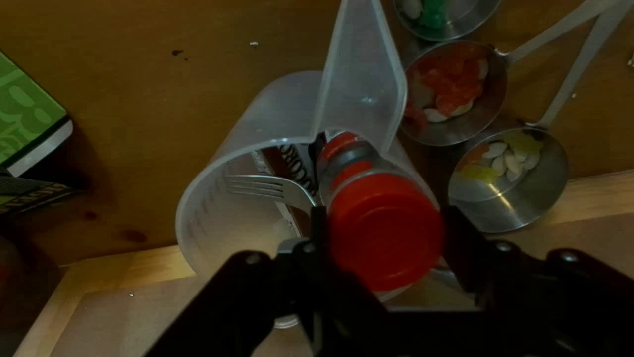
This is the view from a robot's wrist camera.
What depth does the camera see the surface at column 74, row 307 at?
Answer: Somewhere near 33.4 cm.
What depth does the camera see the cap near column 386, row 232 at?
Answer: Somewhere near 14.8 cm.
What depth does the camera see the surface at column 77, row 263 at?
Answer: Somewhere near 38.8 cm.
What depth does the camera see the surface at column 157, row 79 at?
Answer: Somewhere near 26.7 cm.
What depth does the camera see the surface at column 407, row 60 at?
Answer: Somewhere near 22.8 cm.
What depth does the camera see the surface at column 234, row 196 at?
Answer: Somewhere near 23.4 cm.
